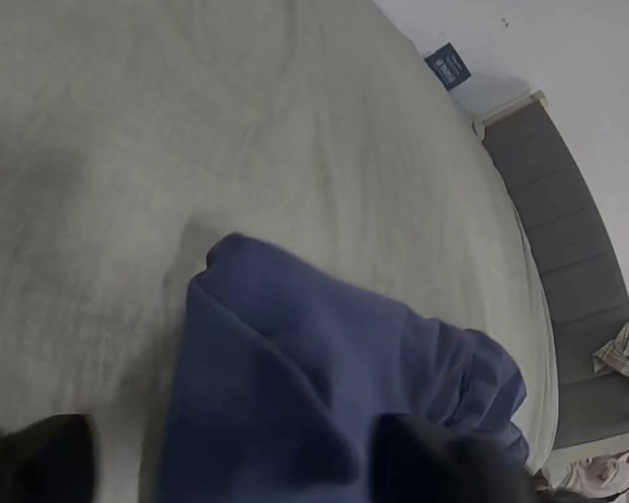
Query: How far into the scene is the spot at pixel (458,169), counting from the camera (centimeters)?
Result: 64.7 cm
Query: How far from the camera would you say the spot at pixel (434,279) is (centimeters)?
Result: 36.8 cm
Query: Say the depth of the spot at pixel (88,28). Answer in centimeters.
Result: 12.9 cm
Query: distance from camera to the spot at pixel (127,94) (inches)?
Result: 5.4 in
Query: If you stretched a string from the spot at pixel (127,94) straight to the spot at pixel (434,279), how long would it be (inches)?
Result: 12.8 in
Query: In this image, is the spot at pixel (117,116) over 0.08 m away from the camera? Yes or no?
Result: yes
